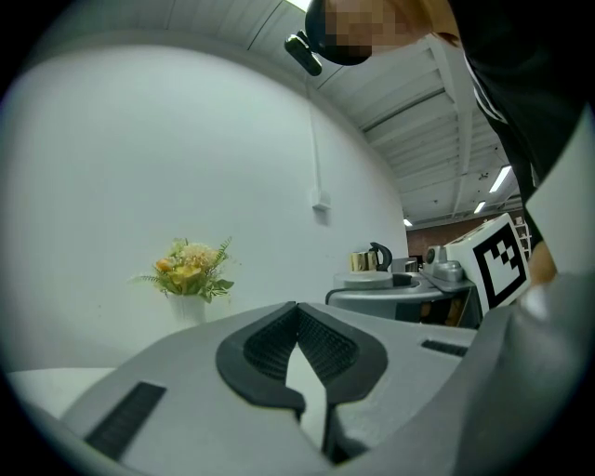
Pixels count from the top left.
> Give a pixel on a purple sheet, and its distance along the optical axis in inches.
This image doesn't seem to have a purple sheet in it.
> Give the pixel coordinates of any flowers.
x=188, y=271
> Work out how far the surface at x=375, y=192 is from the camera's viewpoint. Round it. Use a full sentence.
The surface at x=375, y=192 sits 43 inches from the camera.
